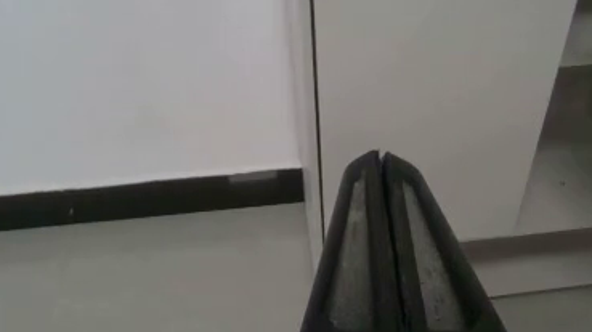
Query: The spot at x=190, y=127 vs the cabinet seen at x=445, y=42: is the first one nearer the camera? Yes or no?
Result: No
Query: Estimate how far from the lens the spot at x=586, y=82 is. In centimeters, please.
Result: 71.4 cm
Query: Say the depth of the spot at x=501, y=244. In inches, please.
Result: 27.0 in
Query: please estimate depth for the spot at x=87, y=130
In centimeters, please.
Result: 70.0 cm
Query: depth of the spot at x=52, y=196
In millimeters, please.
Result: 745 mm
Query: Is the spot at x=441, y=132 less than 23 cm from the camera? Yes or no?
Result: No
